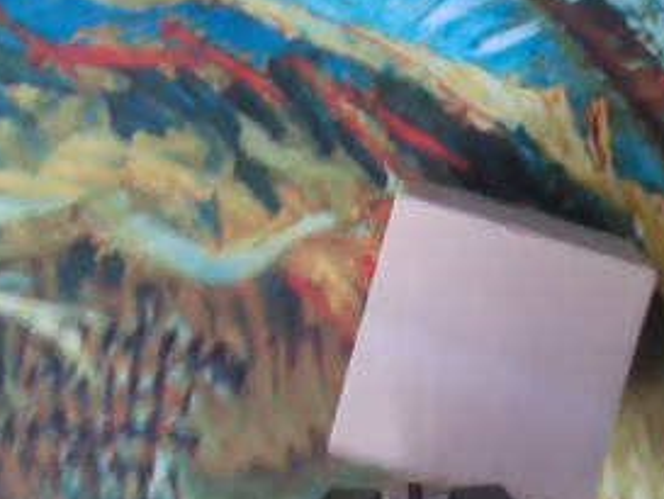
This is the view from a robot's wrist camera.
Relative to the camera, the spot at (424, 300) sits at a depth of 24.0 centimeters.
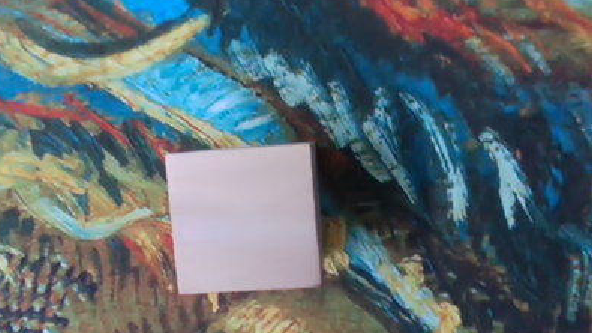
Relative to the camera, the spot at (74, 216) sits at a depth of 33.3 centimeters.
